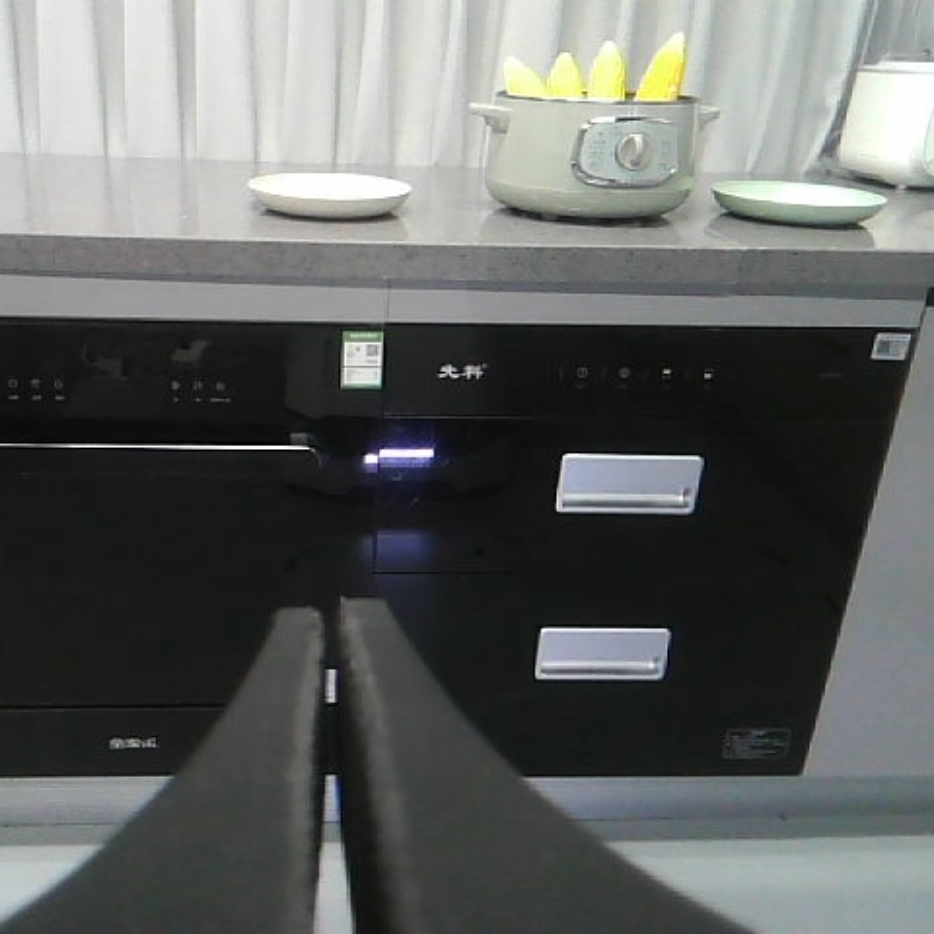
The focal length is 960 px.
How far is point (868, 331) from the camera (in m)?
1.078
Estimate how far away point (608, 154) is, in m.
1.069
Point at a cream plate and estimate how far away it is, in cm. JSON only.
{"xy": [789, 209], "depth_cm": 112.9}
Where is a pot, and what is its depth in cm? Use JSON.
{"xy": [565, 156], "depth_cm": 108.8}
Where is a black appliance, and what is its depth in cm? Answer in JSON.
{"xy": [604, 520], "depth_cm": 115.7}
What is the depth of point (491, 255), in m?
1.015
